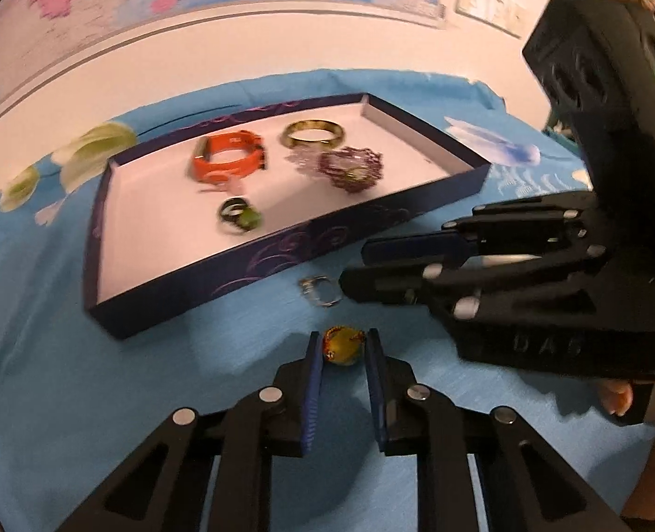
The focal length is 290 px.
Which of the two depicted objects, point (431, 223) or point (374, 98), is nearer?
point (431, 223)

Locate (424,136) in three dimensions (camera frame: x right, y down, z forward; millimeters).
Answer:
(96, -131, 257)

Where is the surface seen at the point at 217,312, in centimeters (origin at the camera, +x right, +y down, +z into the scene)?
(-5.8, 2.4, 14.1)

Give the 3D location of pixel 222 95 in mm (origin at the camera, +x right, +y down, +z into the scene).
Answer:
(-131, -207, 288)

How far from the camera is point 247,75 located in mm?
300

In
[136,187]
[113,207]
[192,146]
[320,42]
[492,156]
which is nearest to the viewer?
[113,207]

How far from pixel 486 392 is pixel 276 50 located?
0.410 meters

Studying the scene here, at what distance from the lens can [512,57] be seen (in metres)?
0.430

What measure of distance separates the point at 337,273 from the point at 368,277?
3.8 cm

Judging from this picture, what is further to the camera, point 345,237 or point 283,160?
point 283,160

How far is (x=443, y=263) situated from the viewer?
104 millimetres

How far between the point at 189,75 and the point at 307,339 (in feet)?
1.107

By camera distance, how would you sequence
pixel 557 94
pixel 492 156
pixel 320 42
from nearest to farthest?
1. pixel 557 94
2. pixel 492 156
3. pixel 320 42

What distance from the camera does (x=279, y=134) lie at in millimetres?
267

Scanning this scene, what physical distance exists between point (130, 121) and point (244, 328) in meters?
0.302

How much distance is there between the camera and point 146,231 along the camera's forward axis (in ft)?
0.577

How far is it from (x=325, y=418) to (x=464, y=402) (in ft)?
0.214

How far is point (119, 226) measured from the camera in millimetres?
179

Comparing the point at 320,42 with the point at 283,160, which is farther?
the point at 320,42

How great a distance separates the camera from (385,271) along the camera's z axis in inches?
4.72

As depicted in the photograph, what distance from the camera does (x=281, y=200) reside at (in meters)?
0.201

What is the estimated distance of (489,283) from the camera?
7.8 centimetres

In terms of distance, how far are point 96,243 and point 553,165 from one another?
50.4 cm
